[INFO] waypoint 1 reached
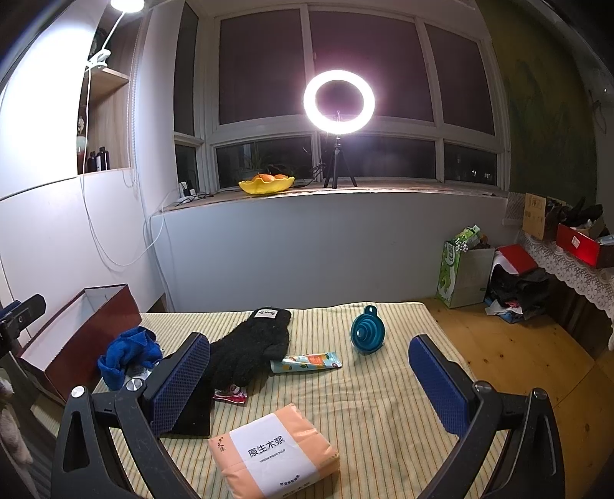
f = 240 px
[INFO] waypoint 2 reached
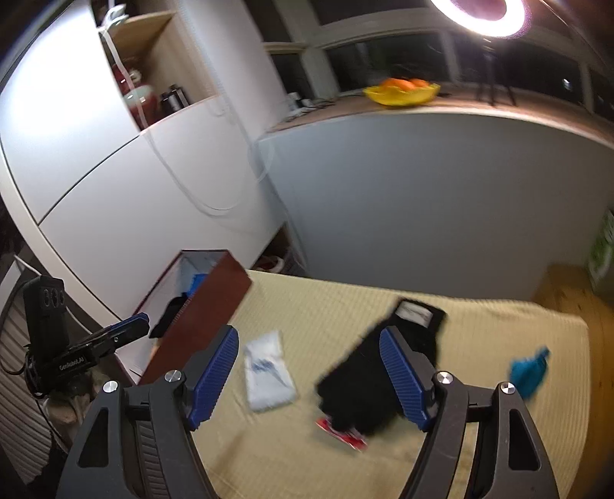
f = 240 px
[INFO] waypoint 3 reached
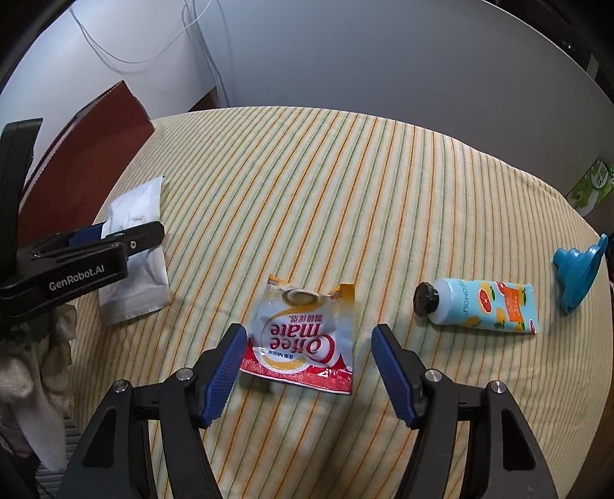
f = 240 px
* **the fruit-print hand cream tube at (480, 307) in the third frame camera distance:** 0.10 metres
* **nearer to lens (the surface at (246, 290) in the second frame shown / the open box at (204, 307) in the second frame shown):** The open box at (204, 307) in the second frame shown
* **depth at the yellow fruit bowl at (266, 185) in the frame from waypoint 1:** 0.76 metres
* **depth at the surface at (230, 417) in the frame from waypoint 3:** 0.11 metres
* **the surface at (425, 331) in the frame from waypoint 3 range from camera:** 0.12 metres
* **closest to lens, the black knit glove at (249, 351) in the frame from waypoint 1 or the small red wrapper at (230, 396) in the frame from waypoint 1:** The small red wrapper
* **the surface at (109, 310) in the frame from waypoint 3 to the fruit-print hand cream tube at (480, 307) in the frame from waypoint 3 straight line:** 0.24 metres
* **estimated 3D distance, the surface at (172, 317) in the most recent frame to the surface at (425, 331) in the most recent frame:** 0.16 metres
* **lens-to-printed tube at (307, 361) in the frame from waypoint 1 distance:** 0.33 metres
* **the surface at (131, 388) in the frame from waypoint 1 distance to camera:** 0.06 metres
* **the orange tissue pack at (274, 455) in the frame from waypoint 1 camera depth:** 0.17 metres
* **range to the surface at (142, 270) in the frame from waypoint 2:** 0.44 metres
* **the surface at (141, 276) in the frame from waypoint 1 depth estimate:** 0.71 metres
